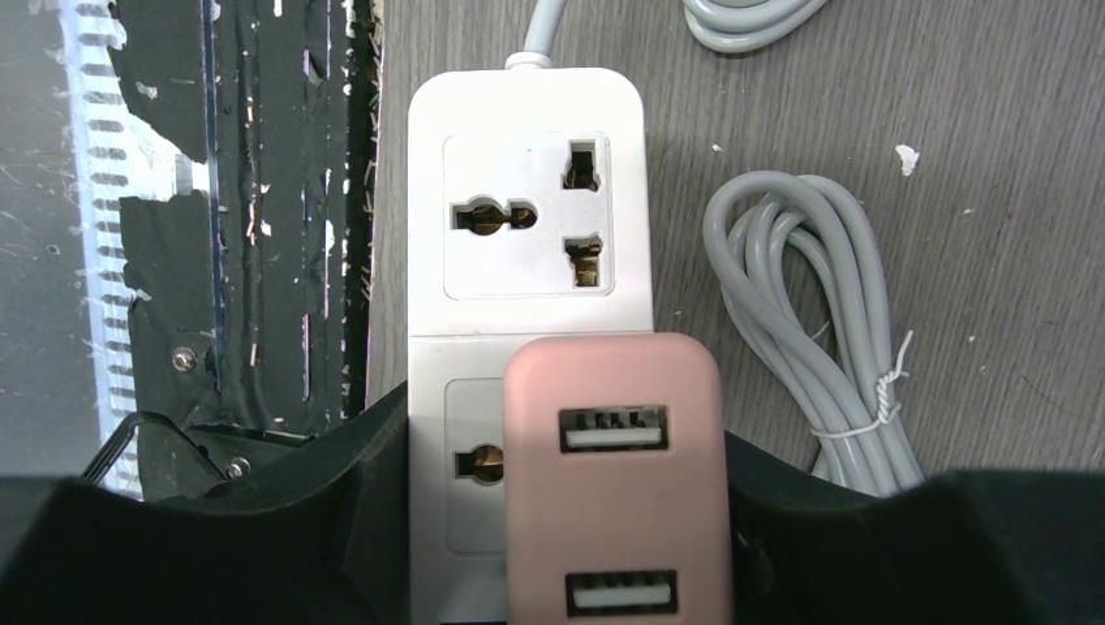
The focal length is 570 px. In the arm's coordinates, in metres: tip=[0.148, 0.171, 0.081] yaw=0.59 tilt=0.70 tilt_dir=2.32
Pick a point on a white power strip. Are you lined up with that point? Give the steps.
White power strip: pixel (527, 192)
Going straight down, the gripper lands at: (534, 387)
Offset right in the picture ≈ 0.004 m
Offset up in the picture ≈ 0.049 m
Picture right, in the arm's axes = (cos(yaw), sin(yaw)) = (cos(0.59), sin(0.59)) = (0.831, 0.556)
Picture up, in the arm's axes = (-sin(yaw), cos(yaw)) = (-0.556, 0.831)
Move = offset right · picture right + offset up · picture up = 0.004 · (0.831, 0.556) + 0.049 · (-0.556, 0.831) = (-0.024, 0.043) m
Target = tip + move = (0.148, 0.171) + (-0.024, 0.043) = (0.124, 0.214) m
Length of the move = √((-0.024)² + 0.043²) = 0.049 m
Lined up (within 0.02 m)? 0.049 ≥ 0.02, so no
